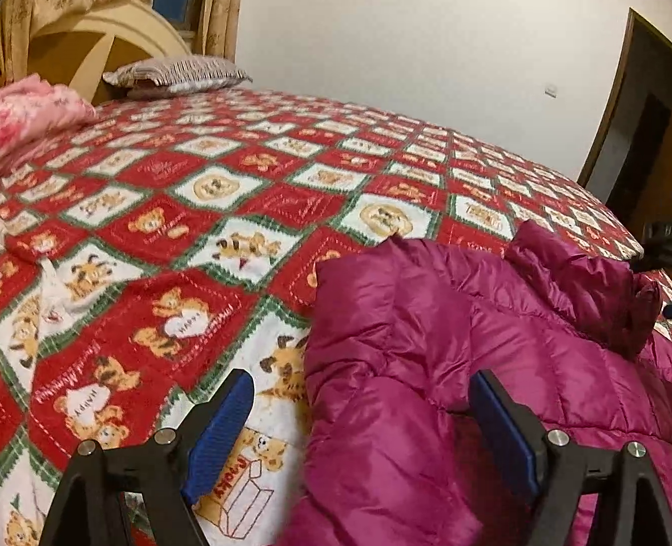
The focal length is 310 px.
What is the depth value of the point at (x=345, y=431)? Tell me briefly. Roughly 3.7 in from the viewpoint.
Between the point at (x=345, y=431) and the point at (x=488, y=389), how far is it? Tell me briefly. Straight line: 2.0 in.
How far into the scene is the point at (x=250, y=499), counting from the camera? Tell me briefly. Around 3.8 in.
What depth would a depth sensor at the camera report for the point at (x=551, y=291)? Tell me briefly. Depth: 7.5 in.
how about the point at (x=488, y=389), is it farther than 5.8 in from the camera
Answer yes or no. No.
What's the z-distance of the point at (x=549, y=183) from the camera? Answer in a sentence. The depth is 25.6 in.
